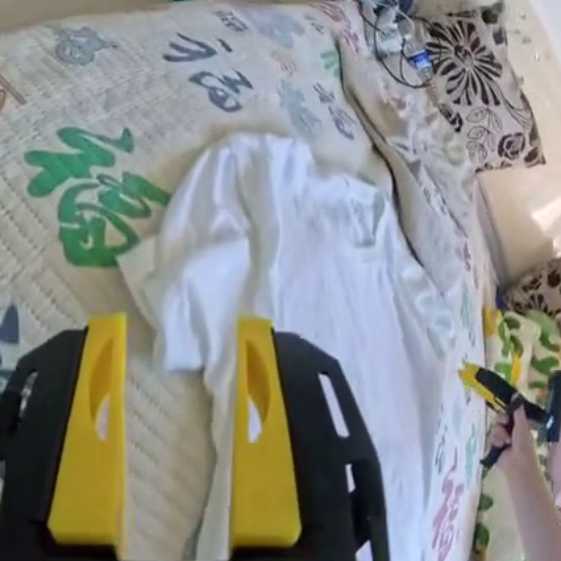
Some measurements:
distance from camera to pixel (310, 454) - 3.0 inches
distance from camera to pixel (353, 138) - 25.9 inches
distance from camera to pixel (136, 464) - 8.2 inches
distance from camera to pixel (150, 418) - 9.1 inches
distance from camera to pixel (77, 271) - 8.8 inches
